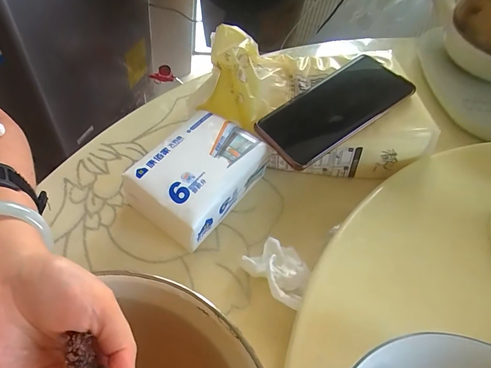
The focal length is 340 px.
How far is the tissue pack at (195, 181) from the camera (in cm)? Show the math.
Edges: (237, 125), (150, 220)
Real size ≈ 13.4 cm
Apparent size = sqrt((237 - 150)^2 + (220 - 125)^2) = 129 px
Depth = focal length * real size / apparent size = 340 * 13.4 / 129 = 35.3 cm
